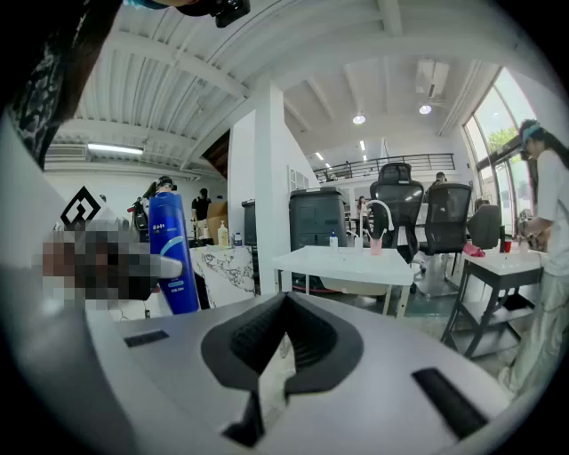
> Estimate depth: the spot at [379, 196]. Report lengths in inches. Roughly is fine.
36
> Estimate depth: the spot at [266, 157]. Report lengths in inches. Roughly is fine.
44
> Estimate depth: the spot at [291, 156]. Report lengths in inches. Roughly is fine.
112
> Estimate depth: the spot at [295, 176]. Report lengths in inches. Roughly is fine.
109
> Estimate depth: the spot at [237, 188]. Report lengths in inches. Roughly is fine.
76
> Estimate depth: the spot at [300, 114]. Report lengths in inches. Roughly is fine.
170
